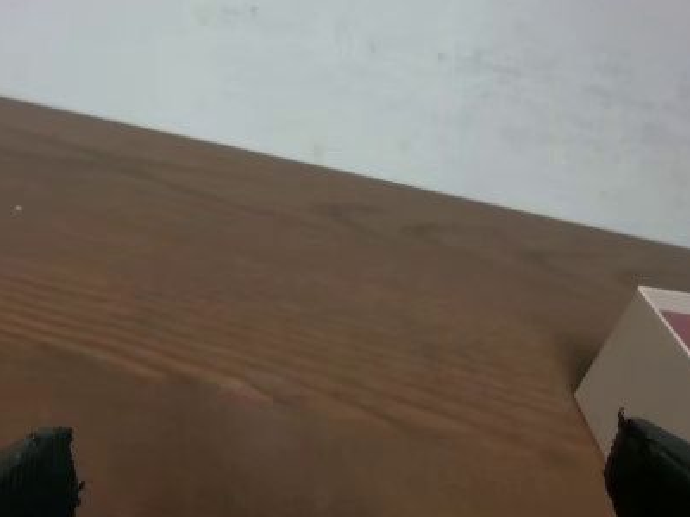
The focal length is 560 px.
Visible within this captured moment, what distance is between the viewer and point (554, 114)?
0.573 meters

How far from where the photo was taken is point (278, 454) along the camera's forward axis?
0.954 ft

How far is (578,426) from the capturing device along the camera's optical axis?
0.353 metres

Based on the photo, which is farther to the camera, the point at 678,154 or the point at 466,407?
the point at 678,154

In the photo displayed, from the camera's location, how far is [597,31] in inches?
20.83

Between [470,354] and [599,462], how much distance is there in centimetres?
10.3

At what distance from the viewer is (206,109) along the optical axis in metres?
0.604

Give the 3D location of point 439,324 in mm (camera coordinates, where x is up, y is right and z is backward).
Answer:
(-49, 69, -415)

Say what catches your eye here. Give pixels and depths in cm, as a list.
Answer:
- container (647, 395): 29.8 cm

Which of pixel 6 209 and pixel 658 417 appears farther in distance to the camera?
pixel 6 209

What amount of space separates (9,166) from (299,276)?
287 millimetres

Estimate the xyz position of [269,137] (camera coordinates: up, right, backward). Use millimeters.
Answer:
(134, -83, -614)

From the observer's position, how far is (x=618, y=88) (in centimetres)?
55.5

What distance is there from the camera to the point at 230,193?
528 mm

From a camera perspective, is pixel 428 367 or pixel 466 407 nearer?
pixel 466 407

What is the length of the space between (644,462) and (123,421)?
0.266m

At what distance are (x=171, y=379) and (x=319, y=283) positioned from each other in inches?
5.78

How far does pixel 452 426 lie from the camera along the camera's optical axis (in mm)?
331
